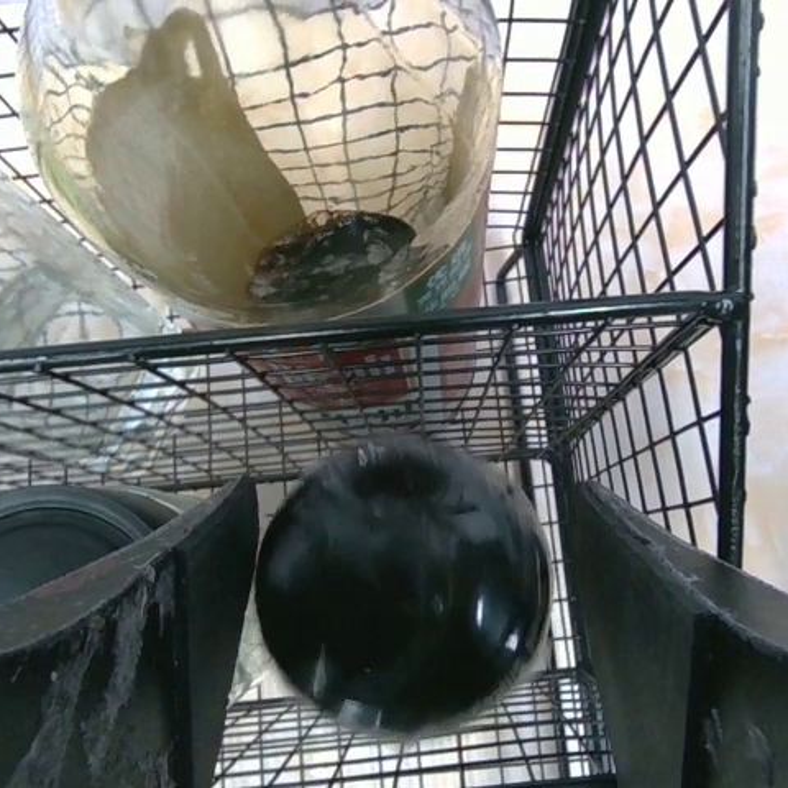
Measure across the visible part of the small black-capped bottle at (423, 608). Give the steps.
Actual size ≈ 5.2 cm
Edges: (312, 473), (496, 695)
Apparent size = √((496 - 312)² + (695 - 473)²) = 288 px
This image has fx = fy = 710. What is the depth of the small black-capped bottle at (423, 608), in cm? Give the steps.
Depth = focal length × actual size / apparent size = 710 × 5.2 / 288 = 12.8 cm
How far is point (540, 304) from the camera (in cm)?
9.8
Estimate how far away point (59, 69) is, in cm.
8.2
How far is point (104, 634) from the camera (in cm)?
7.9
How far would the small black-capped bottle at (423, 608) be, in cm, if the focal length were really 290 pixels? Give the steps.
Depth = focal length × actual size / apparent size = 290 × 5.2 / 288 = 5.2 cm
